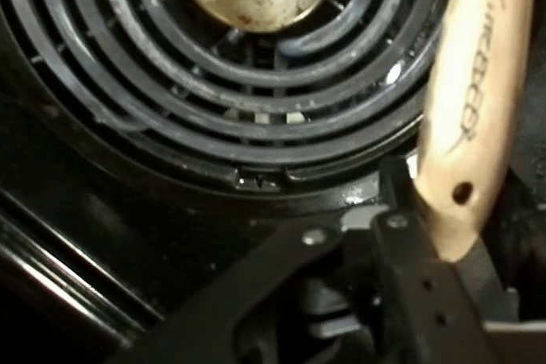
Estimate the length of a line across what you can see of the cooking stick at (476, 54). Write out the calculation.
Actual size: about 2.1 cm
Edges: (439, 47), (526, 65)
Size in the image = sqrt((526 - 439)^2 + (65 - 47)^2) = 89 px
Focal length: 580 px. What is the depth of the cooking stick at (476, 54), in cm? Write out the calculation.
Depth = focal length * actual size / size in the image = 580 * 2.1 / 89 = 13.7 cm
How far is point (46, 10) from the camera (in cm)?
22.5
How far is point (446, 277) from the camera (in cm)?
10.0
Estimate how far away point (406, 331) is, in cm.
8.8
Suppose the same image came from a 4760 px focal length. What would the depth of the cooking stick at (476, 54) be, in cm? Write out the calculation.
Depth = focal length * actual size / size in the image = 4760 * 2.1 / 89 = 112.3 cm
